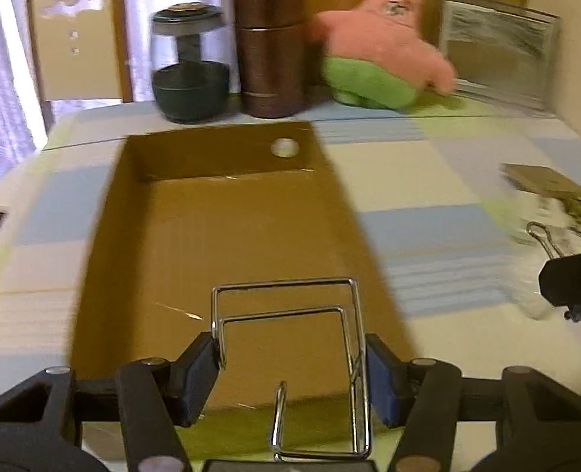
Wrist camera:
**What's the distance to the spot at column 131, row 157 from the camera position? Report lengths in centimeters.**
About 46.0 cm

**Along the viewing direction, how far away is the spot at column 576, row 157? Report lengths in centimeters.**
About 54.3 cm

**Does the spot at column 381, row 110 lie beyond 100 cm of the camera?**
No

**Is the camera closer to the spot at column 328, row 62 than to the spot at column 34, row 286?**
No

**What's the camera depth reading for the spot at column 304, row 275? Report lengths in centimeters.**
About 38.3 cm

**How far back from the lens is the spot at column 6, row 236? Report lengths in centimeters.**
About 42.2 cm

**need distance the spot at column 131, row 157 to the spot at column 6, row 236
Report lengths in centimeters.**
About 17.3 cm

